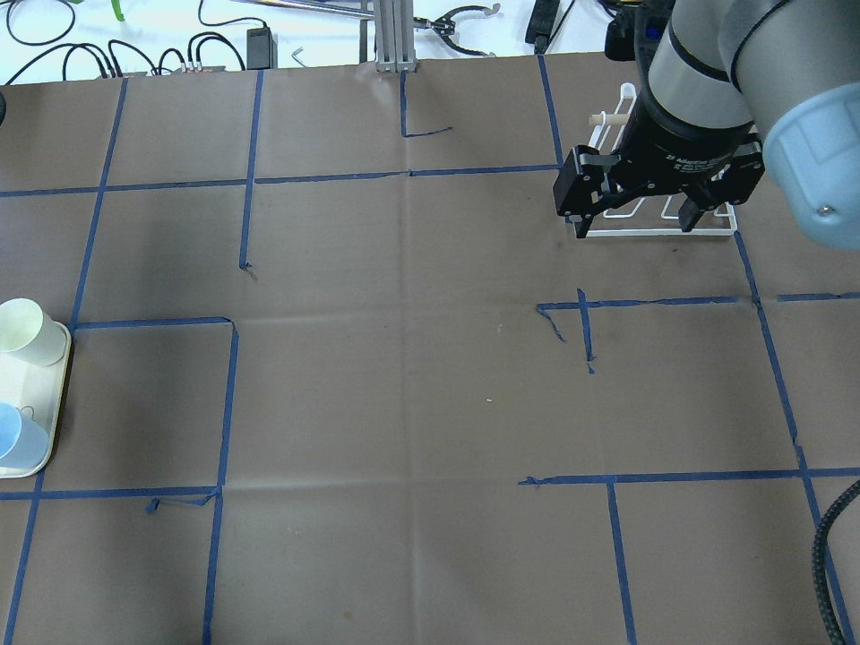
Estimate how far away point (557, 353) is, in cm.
84.5
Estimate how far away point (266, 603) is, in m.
0.741
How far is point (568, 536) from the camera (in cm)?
75.0
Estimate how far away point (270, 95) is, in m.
1.067
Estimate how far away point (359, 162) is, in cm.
99.5
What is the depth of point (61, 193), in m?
1.007
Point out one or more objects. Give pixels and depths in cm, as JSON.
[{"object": "black power adapter", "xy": [261, 43], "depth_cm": 121.6}, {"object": "aluminium frame post", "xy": [395, 52], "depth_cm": 103.3}, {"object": "metal grabber tool", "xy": [444, 25], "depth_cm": 121.0}]
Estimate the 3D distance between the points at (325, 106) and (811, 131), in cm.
88.6
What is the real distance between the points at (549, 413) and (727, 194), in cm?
38.7
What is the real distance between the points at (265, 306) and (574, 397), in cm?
44.7
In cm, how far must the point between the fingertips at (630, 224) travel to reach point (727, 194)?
8.1
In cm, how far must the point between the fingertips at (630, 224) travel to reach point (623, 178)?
9.6
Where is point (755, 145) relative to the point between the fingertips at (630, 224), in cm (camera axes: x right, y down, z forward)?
5.6, -4.3, -9.7
